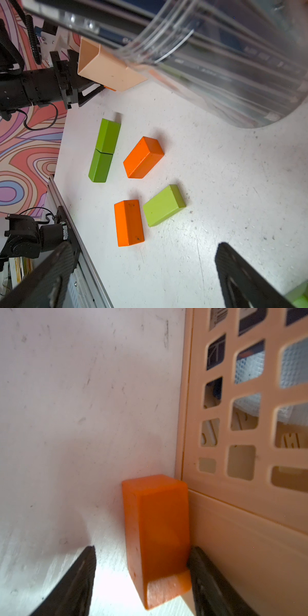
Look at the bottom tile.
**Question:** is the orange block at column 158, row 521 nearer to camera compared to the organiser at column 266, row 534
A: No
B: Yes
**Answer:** A

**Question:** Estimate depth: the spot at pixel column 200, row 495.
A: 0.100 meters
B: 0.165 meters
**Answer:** A

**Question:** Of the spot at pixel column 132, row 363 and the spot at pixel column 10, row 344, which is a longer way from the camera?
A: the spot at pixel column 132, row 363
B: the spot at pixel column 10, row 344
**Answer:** A

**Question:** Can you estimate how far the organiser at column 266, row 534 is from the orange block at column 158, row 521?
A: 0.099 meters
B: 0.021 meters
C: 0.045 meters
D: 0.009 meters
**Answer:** C

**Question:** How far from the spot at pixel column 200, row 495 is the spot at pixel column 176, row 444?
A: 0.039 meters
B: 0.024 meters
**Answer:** A

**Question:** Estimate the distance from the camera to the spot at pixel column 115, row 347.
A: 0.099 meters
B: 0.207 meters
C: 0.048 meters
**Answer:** A

